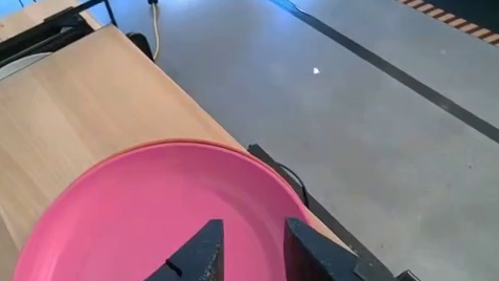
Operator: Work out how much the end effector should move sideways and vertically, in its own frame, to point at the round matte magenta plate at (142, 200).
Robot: The gripper should go 7.1 cm to the left and 5.4 cm down.
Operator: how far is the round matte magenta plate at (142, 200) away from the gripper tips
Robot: That's about 16.5 cm.
